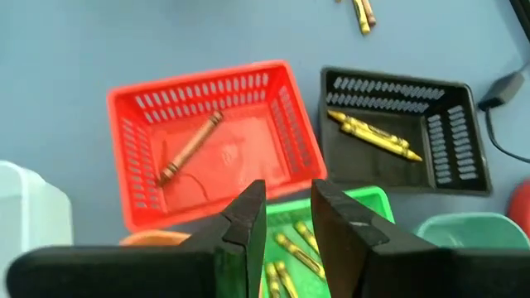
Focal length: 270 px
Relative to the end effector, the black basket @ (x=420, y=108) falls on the right.
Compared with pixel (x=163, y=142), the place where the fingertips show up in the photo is lower.
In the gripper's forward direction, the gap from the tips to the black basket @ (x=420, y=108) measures 7.6 inches.
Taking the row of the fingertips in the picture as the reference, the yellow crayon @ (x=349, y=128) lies above it.
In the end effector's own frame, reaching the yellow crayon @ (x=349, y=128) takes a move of 3.1 inches to the right, 1.0 inches down and 6.9 inches forward.
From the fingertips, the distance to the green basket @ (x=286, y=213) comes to 4.3 inches.
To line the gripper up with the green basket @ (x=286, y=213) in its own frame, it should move 0.3 inches to the right and 2.7 inches down.
